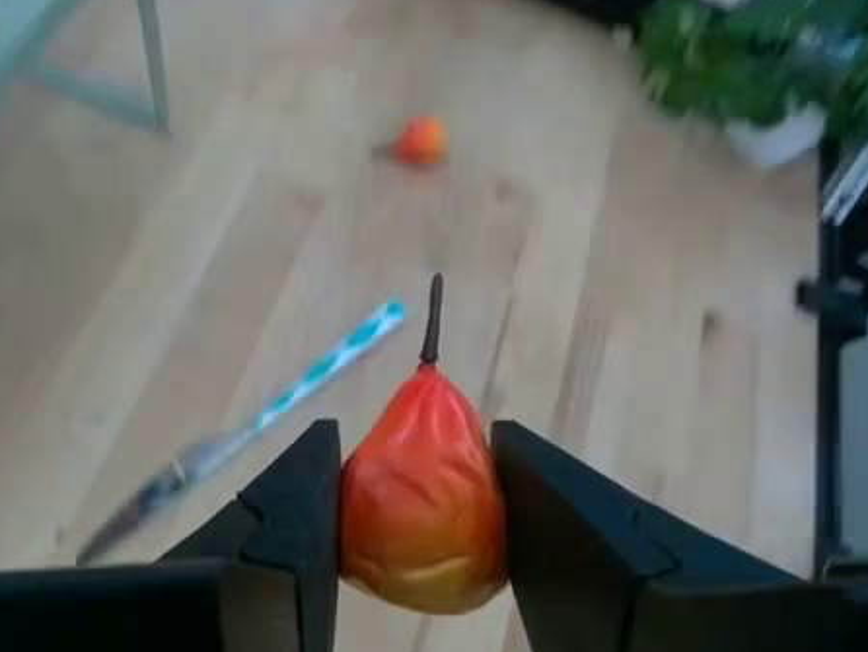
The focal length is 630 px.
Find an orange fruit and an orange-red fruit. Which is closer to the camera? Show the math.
Orange fruit: pixel (417, 141), depth ~ 44.4 cm
Orange-red fruit: pixel (419, 493), depth ~ 9.1 cm
Compare the depths: 9.1 < 44.4
Closer: orange-red fruit
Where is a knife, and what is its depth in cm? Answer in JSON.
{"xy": [259, 429], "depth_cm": 35.4}
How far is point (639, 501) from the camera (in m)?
0.07
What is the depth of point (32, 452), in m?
0.33
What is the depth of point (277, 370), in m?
0.37
